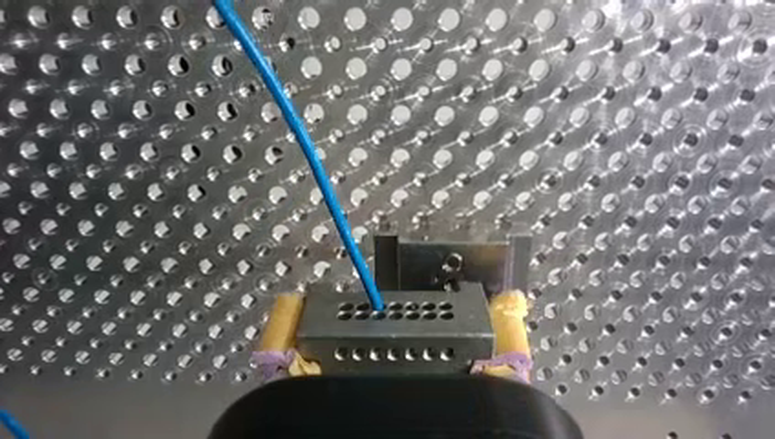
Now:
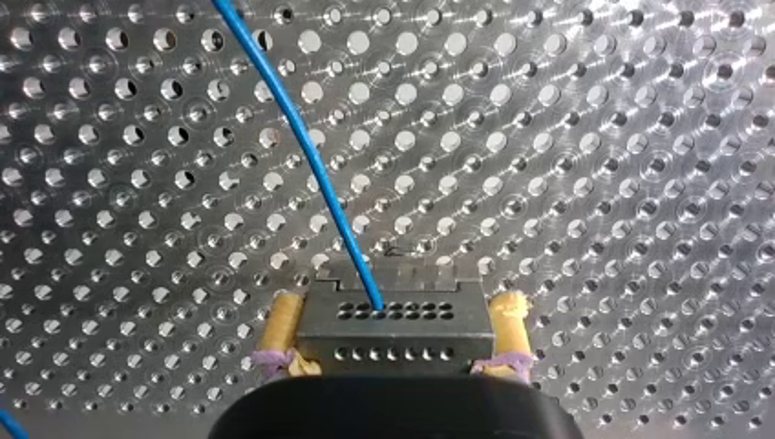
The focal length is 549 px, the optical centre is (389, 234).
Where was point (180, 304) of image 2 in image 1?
[187, 274]
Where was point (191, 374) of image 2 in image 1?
[197, 342]
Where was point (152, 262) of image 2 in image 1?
[160, 233]
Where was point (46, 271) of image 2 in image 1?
[60, 244]
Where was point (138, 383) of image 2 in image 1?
[147, 351]
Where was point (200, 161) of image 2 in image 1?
[205, 136]
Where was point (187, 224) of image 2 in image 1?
[193, 196]
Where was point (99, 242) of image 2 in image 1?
[111, 214]
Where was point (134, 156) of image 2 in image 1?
[143, 131]
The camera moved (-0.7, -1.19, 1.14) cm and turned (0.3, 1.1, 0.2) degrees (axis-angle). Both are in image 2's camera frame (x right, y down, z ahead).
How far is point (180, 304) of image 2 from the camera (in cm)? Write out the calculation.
Match in image 1: (187, 274)
Lens distortion: small
Corrected for the turn = (187, 274) rotated by (-0.3, -1.1, -0.2) degrees = (175, 278)
Parallax in y = 278 − 304 = -26 px
Pixels from centre = 278 − 234 = 44 px
Depth = (focal length × move down − pixels from centre × move ahead) ÷ parallax = (549 × (-1.19) − 44 × 1.14) ÷ (-26) = (-653.31 − 50.16) ÷ (-26) = -703.47 ÷ (-26) = 27.1 cm
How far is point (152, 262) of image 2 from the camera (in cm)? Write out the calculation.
Match in image 1: (160, 233)
Lens distortion: small
Corrected for the turn = (160, 233) rotated by (-0.3, -1.1, -0.2) degrees = (148, 237)
Parallax in y = 237 − 262 = -25 px
Pixels from centre = 237 − 234 = 3 px
Depth = (focal length × move down − pixels from centre × move ahead) ÷ parallax = (549 × (-1.19) − 3 × 1.14) ÷ (-25) = (-653.31 − 3.42) ÷ (-25) = -656.73 ÷ (-25) = 26.3 cm
